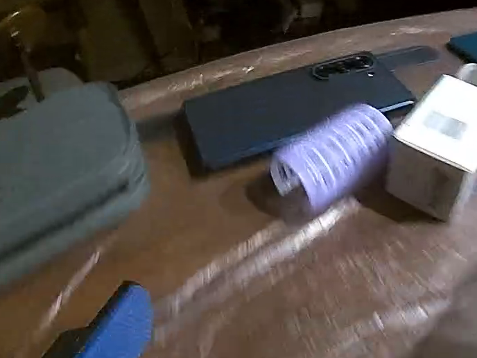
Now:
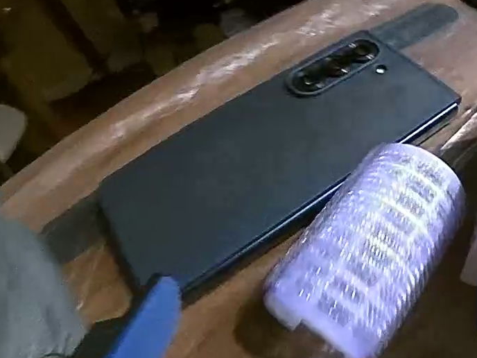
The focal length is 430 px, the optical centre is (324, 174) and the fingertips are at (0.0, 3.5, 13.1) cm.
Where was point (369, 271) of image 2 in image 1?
[327, 153]
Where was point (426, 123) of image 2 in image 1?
[390, 107]
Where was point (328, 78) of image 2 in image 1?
[337, 73]
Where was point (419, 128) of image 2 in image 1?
[384, 109]
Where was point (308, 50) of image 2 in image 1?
[331, 56]
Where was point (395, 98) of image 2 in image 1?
[375, 91]
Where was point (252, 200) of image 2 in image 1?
[274, 124]
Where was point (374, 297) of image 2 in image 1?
[328, 168]
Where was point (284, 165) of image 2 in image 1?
[299, 112]
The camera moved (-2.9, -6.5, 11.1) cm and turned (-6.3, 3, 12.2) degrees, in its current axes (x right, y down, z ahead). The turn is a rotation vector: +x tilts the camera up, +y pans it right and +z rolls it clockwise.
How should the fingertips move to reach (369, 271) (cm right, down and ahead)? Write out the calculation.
Same point in image 1: (327, 153)
Lens distortion: small
Corrected for the turn = (327, 153) rotated by (6.3, -3, -12.2) degrees = (295, 108)
Parallax in y = 108 - 271 = -163 px
Pixels from centre = 108 - 174 = -66 px
Depth = (focal length * move down - pixels from centre * move ahead) / parallax = (430 * (-6.5) - (-66) * 11.1) / (-163) = (-2795 - (-732.6)) / (-163) = -2062.4 / (-163) = 12.7 cm
Right of the camera = (x - centre x) * depth / focal length = (369 - 324) * 12.7 / 430 = 1.3 cm
Down from the camera = (y - centre y) * depth / focal length = (271 - 174) * 12.7 / 430 = 2.9 cm
Offset = (right, down, depth) - fingertips = (1.3, 2.9, 12.7) - (0.0, 3.5, 13.1) = (1.3, -0.6, -0.4) cm
Between the fingers? yes
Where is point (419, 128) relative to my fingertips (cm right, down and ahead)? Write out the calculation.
Same point in image 1: (384, 109)
Lens distortion: small
Corrected for the turn = (384, 109) rotated by (6.3, -3, -12.2) degrees = (342, 51)
Parallax in x = 342 - 419 = -77 px
Pixels from centre = 342 - 324 = 18 px
Depth = (focal length * move right - pixels from centre * move ahead) / parallax = (430 * (-2.9) - 18 * 11.1) / (-77) = (-1247 - 199.8) / (-77) = -1446.8 / (-77) = 18.8 cm
Right of the camera = (x - centre x) * depth / focal length = (419 - 324) * 18.8 / 430 = 4.2 cm
Down from the camera = (y - centre y) * depth / focal length = (128 - 174) * 18.8 / 430 = -2.0 cm
Offset = (right, down, depth) - fingertips = (4.2, -2.0, 18.8) - (0.0, 3.5, 13.1) = (4.2, -5.5, 5.7) cm
Between the fingers? no
